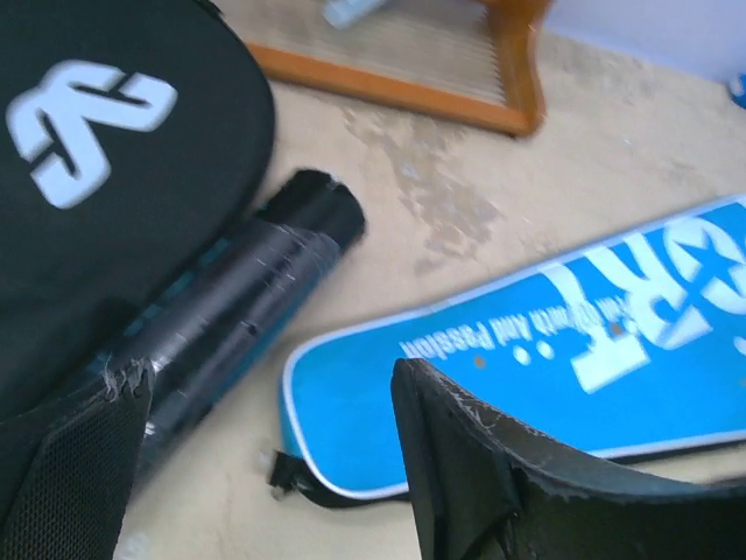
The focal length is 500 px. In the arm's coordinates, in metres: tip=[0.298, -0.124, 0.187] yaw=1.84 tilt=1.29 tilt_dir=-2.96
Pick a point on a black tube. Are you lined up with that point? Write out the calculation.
Black tube: pixel (241, 293)
Spot straight below the gripper: (209, 445)
Error right in the image: about 0.003 m
Error up in the image: about 0.073 m
Image right, in the arm's axes = (cos(yaw), sin(yaw)) = (cos(1.84), sin(1.84)) = (-0.266, 0.964)
Image up, in the arm's axes = (-sin(yaw), cos(yaw)) = (-0.964, -0.266)
Move = error right * image right + error up * image up = 0.003 * (-0.266, 0.964) + 0.073 * (-0.964, -0.266) = (-0.071, -0.017) m
Target = tip + move = (0.298, -0.124) + (-0.071, -0.017) = (0.227, -0.141) m
Length of the move = sqrt((-0.071)^2 + (-0.017)^2) = 0.073 m
Lined up (within 0.02 m)? 0.073 >= 0.02, so no
